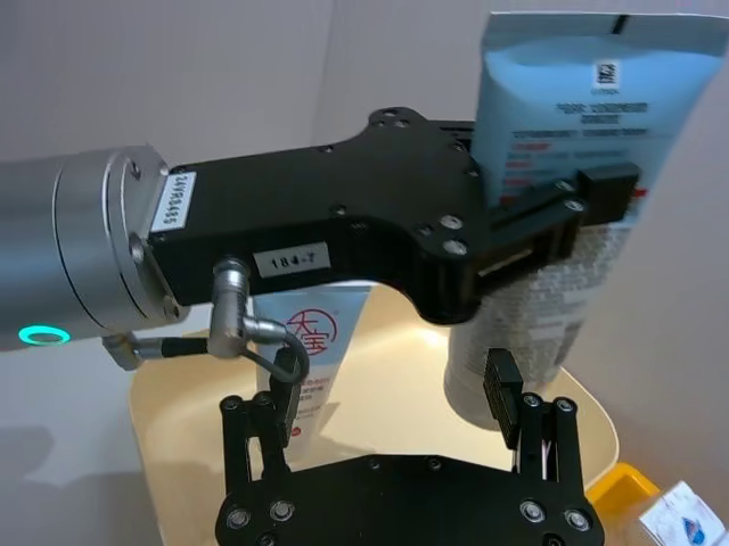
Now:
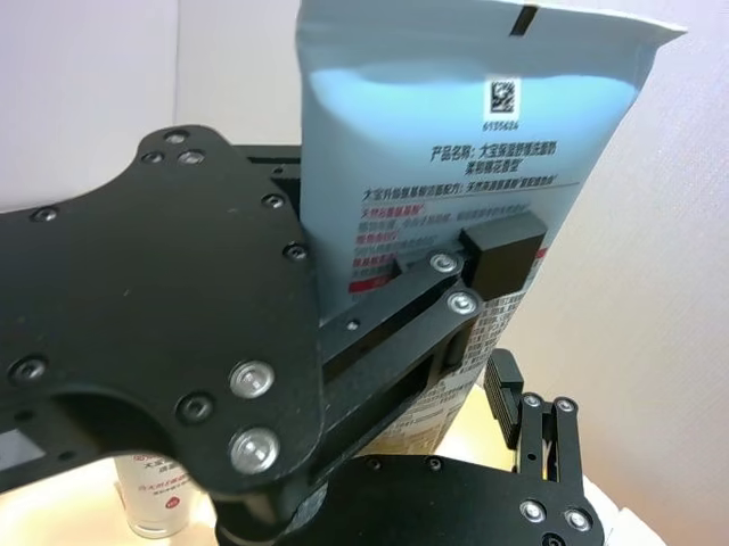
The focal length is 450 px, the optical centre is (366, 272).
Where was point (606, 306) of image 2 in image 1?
out of view
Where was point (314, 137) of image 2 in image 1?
[479, 105]
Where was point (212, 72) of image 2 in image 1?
[355, 75]
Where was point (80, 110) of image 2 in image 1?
[244, 107]
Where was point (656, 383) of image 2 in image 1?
out of view
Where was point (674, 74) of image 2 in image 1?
out of view
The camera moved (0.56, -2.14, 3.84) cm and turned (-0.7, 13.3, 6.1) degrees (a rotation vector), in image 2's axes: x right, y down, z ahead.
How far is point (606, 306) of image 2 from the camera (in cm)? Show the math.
In image 1: out of view, so can't triangulate
Depth by eye ≈ 31.2 cm
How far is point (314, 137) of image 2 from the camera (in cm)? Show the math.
In image 1: (479, 105)
Lens distortion: small
Corrected for the turn = (479, 105) rotated by (0.7, -13.3, -6.1) degrees = (355, 98)
Shift in x = 355 - 314 = 41 px
Pixels from centre = 355 - 366 = -11 px
Depth = (focal length · move right - pixels from centre · move ahead) / shift = (450 · 0.56 - (-11) · 3.84) / 41 = (252 - (-42.24)) / 41 = 294.24 / 41 = 7.2 cm
